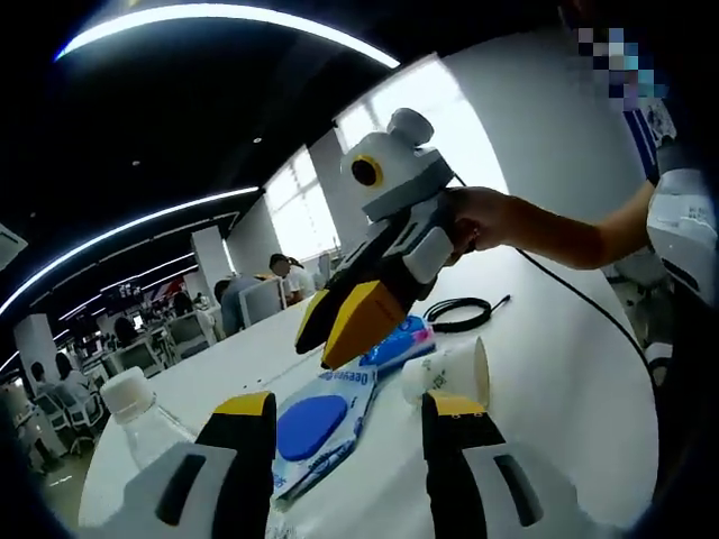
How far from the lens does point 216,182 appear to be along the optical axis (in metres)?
3.368

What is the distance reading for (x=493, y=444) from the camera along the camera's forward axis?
6.0cm

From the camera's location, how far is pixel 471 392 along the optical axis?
0.596ft

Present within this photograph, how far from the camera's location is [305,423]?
24.4 centimetres

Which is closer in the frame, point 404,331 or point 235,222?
point 404,331

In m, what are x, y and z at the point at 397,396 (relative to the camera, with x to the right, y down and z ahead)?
(0.052, 0.141, 0.271)

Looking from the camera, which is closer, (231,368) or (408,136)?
(408,136)

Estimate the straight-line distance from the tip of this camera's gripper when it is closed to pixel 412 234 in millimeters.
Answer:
89

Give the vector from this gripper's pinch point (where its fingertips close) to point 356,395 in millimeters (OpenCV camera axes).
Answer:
(4, 94, 159)

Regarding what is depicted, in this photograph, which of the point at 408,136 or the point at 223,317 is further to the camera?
the point at 223,317

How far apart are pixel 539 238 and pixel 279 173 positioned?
15.446ft

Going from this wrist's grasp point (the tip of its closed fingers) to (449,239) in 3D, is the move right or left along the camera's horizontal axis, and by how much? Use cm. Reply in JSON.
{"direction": "right", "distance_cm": 6.1}

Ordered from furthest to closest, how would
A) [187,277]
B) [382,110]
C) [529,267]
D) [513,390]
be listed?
[187,277]
[382,110]
[529,267]
[513,390]

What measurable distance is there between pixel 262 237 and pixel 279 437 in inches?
207.40

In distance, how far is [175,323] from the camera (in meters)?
2.146

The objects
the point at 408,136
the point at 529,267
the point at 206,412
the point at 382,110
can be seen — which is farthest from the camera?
the point at 382,110

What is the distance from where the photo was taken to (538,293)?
1.205 feet

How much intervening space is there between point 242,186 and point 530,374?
506.3cm

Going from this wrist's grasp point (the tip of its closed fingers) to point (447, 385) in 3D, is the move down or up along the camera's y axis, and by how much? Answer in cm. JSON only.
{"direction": "down", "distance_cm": 4.4}

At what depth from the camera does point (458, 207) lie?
171 mm

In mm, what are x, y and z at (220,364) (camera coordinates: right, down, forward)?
(-397, 237, 593)

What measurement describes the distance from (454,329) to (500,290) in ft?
0.616

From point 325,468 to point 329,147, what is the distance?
3.517m

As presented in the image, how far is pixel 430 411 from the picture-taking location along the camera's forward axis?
93mm

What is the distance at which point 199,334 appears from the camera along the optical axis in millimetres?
2330

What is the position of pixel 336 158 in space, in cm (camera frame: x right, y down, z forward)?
(-26.3, -172.9, 295.5)

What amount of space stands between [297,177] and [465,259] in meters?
3.702
